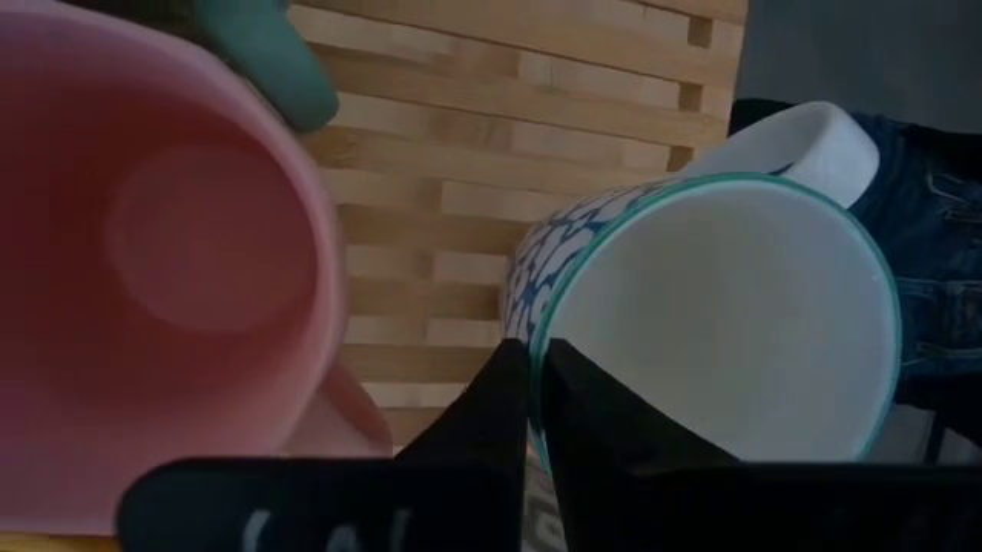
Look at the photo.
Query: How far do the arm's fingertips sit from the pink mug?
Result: around 132 mm
